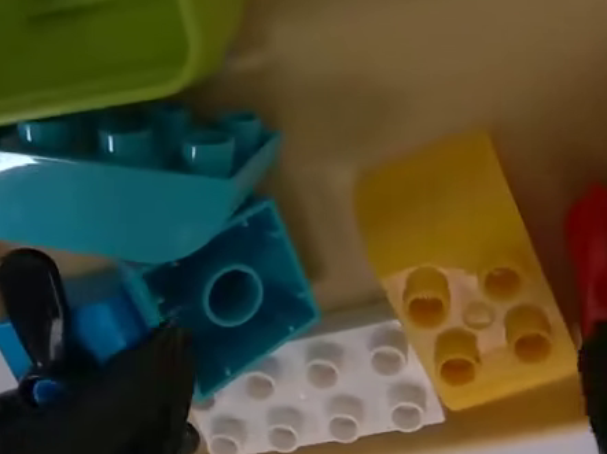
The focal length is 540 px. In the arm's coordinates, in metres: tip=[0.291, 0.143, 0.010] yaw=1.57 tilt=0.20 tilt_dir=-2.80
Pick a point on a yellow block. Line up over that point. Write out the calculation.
Yellow block: pixel (448, 247)
Where the gripper would land: (387, 304)
Offset right in the picture ~ 0.012 m
Offset up in the picture ~ 0.013 m
Picture right, in the arm's axes = (cos(yaw), sin(yaw)) = (cos(1.57), sin(1.57)) = (0.001, 1.000)
Picture up, in the arm's axes = (-sin(yaw), cos(yaw)) = (-1.000, 0.001)
Move = offset right * picture right + offset up * picture up = 0.012 * (0.001, 1.000) + 0.013 * (-1.000, 0.001) = (-0.013, 0.012) m
Goal = tip + move = (0.291, 0.143) + (-0.013, 0.012) = (0.278, 0.155) m
Length of the move = sqrt((-0.013)**2 + 0.012**2) = 0.018 m
Lined up already (within 0.02 m)? 0.018 < 0.02, so yes
